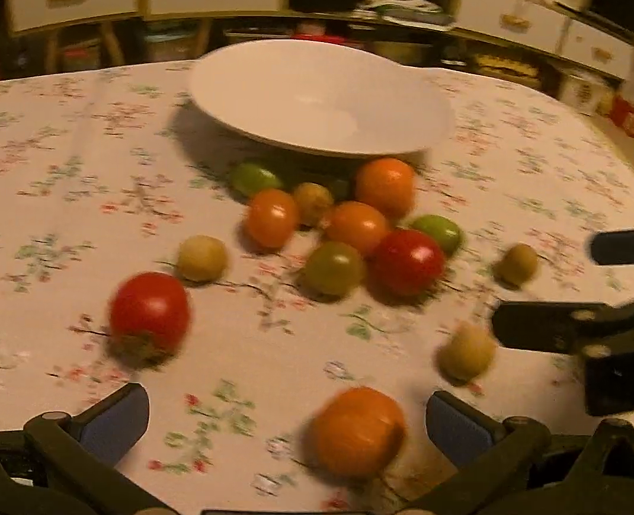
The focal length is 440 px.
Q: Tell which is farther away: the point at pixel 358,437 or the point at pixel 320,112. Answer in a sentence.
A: Of the point at pixel 358,437 and the point at pixel 320,112, the camera is farther from the point at pixel 320,112.
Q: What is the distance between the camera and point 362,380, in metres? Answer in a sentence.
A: The distance between the camera and point 362,380 comes out to 0.208 metres.
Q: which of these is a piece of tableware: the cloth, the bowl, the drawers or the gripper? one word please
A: bowl
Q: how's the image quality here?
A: it's a bit soft and blurry, with warm, dim indoor lighting.
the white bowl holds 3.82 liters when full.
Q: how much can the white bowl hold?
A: 3.82 liters
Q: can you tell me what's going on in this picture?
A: a gripper is over a table with a flowery cloth, where small round red, orange, green and yellowish fruits lie scattered near a white bowl.
